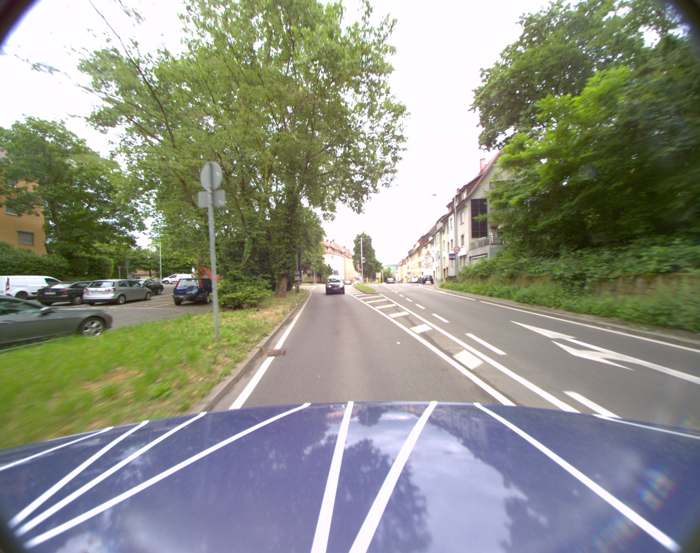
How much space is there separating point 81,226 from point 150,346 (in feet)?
102

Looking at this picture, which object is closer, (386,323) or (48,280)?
(386,323)

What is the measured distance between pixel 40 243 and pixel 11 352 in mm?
33468

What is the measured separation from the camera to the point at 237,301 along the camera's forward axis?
960cm

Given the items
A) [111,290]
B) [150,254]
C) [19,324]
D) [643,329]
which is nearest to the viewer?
[19,324]

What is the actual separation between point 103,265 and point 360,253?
41199 millimetres

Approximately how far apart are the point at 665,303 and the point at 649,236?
18.1 ft

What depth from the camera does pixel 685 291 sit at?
5.76 meters

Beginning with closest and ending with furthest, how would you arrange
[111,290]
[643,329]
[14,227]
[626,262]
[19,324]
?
[19,324] < [643,329] < [626,262] < [111,290] < [14,227]

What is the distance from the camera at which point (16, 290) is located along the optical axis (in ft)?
56.1

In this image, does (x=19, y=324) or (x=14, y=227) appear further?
(x=14, y=227)

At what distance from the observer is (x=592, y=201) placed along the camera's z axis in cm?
1028

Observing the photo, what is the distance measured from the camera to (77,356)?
452 cm

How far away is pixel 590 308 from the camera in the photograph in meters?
7.71

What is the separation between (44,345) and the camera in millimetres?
5325

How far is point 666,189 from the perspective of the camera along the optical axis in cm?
739

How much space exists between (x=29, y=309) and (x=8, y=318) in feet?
2.83

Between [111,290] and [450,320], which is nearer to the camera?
[450,320]

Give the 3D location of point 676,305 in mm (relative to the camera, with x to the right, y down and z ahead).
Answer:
(7911, 636, 5973)

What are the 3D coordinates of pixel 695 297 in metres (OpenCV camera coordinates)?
(7.59, 0.41, 5.43)

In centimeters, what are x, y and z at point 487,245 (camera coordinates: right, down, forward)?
(1339, -335, 2418)

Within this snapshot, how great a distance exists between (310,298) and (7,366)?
1502 cm

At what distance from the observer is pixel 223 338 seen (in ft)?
19.1
